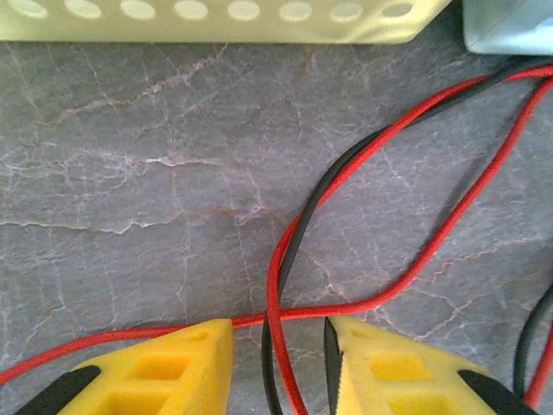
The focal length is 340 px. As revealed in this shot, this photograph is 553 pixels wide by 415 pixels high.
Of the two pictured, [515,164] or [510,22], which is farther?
[515,164]

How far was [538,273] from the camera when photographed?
11.8 cm

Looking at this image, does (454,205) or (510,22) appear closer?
(510,22)

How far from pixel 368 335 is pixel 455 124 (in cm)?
8.4

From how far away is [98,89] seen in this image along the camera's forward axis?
11.5 centimetres

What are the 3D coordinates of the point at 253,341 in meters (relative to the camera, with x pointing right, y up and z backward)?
(-0.006, -0.045, -0.113)

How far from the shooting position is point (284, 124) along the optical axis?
0.384ft

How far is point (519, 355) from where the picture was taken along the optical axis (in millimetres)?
113

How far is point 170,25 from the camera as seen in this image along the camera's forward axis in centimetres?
10.1

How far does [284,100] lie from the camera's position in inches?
4.62

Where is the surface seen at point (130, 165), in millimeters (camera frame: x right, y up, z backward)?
(-48, 14, -114)

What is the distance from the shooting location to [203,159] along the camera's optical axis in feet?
0.378

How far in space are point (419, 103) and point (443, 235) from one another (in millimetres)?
47

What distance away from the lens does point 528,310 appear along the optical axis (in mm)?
118

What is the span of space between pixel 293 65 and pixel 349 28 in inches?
0.87

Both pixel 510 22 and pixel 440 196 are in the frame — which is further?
pixel 440 196

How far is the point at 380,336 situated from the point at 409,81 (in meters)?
0.089

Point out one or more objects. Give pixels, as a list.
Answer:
- red cable (411,273)
- black cable (298,229)
